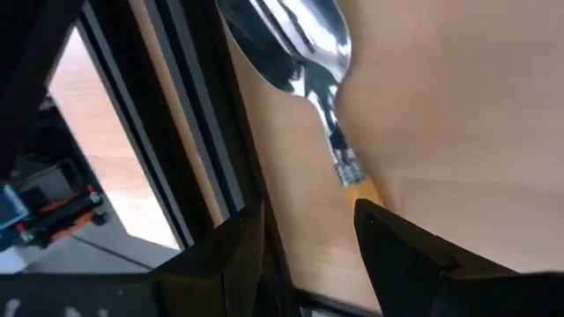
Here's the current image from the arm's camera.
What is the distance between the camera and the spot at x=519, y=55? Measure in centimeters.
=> The depth is 7.8 cm.
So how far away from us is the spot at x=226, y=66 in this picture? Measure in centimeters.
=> Roughly 11.8 cm.
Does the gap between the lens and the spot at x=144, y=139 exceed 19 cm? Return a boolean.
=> false
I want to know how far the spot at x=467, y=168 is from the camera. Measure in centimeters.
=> 9.9 cm, roughly.
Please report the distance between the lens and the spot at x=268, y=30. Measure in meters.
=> Roughly 0.103 m.
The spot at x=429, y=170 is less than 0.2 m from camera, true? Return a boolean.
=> true
